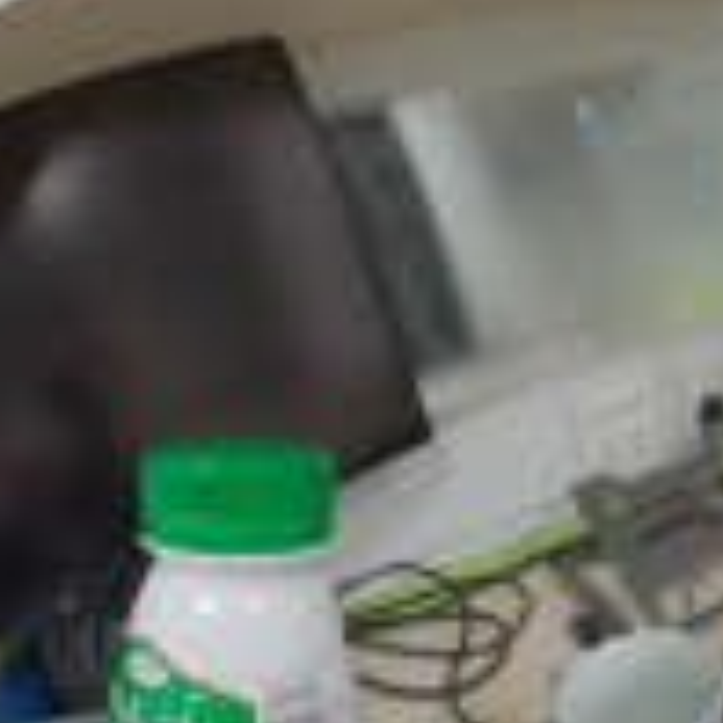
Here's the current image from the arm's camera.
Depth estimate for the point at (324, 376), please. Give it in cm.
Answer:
43.5 centimetres
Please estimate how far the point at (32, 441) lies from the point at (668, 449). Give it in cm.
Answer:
53.1 centimetres
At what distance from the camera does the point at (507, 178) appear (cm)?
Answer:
53.3 centimetres
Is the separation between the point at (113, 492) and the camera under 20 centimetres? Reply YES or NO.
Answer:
NO
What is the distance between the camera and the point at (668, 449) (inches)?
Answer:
21.6 inches
